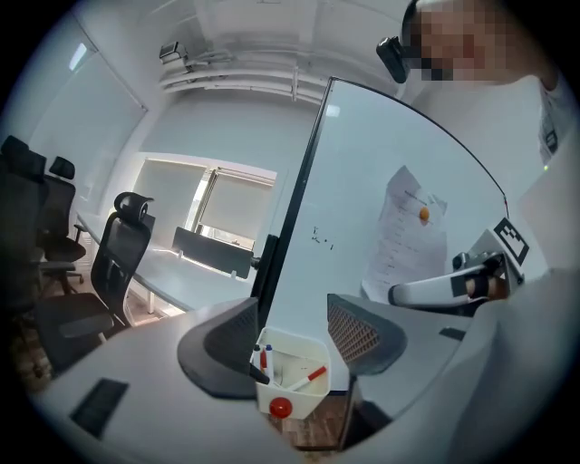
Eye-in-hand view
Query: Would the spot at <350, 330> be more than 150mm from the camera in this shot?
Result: No
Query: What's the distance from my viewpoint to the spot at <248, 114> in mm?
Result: Roughly 1319mm
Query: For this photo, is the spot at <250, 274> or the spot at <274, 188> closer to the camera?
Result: The spot at <250, 274>
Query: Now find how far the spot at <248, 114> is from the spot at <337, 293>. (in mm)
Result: Roughly 1963mm
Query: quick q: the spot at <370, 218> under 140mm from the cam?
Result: No
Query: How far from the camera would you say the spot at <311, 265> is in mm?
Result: Roughly 235mm
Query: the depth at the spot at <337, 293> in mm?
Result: Roughly 227mm
